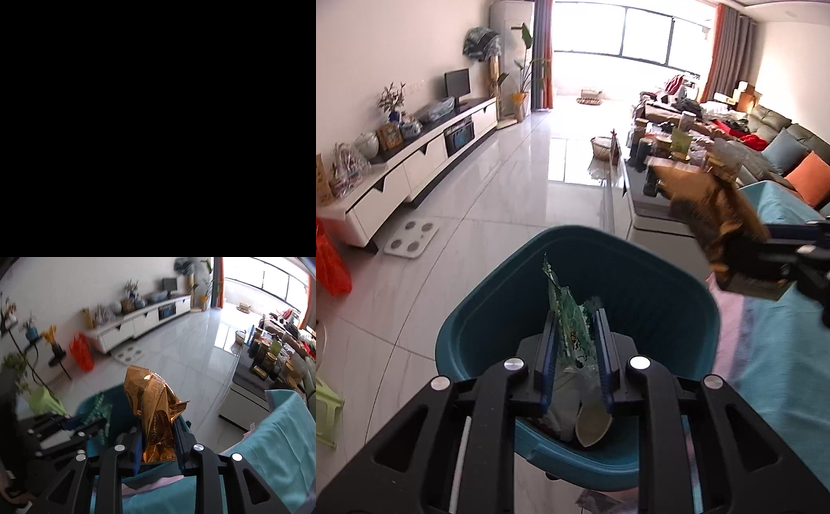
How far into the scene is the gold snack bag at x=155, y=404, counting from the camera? Somewhere near 103 millimetres.
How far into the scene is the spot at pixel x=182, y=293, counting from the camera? Looks like 2286 millimetres.
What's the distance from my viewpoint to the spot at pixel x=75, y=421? Around 150 millimetres.
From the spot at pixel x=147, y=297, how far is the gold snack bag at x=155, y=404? approx 2138 millimetres
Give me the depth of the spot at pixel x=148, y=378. About 121 millimetres.
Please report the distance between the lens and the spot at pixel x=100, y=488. The spot at pixel x=100, y=488 sits about 41 millimetres away.
